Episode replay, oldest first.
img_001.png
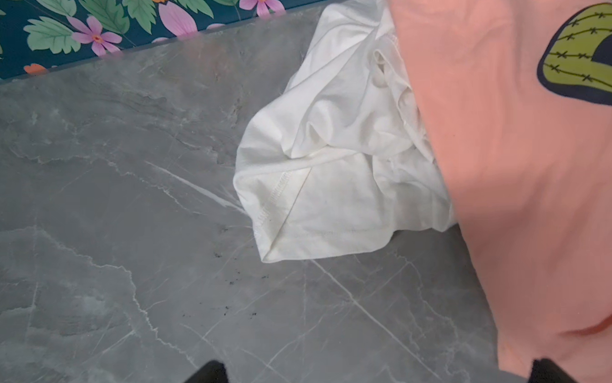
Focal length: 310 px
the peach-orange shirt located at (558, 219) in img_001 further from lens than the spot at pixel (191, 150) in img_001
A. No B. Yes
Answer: A.
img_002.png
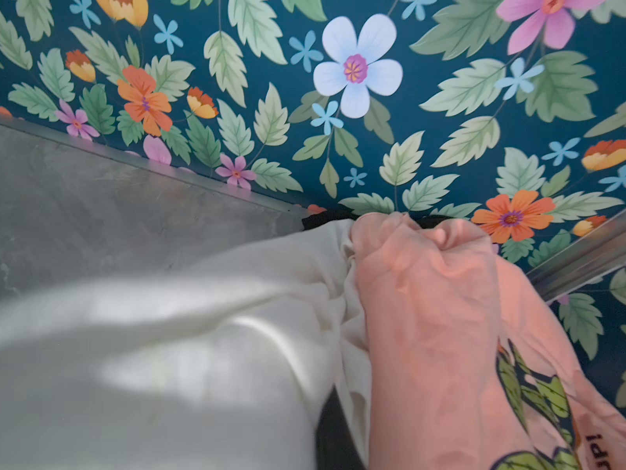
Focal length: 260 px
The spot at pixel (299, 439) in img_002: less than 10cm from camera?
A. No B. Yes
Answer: B.
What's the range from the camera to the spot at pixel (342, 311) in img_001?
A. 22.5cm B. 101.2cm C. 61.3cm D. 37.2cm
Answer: A.
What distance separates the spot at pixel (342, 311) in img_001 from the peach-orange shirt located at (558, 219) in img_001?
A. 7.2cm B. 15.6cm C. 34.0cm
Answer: B.
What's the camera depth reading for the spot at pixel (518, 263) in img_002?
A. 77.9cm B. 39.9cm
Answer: B.
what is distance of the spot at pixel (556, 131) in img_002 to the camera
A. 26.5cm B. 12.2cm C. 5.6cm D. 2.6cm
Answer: A.
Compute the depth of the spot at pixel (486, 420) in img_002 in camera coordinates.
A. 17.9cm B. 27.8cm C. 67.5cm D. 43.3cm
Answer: A.
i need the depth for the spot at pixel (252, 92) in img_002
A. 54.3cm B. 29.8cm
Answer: B.
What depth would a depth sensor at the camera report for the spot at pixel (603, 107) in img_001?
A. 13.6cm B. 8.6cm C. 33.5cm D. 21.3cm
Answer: A.
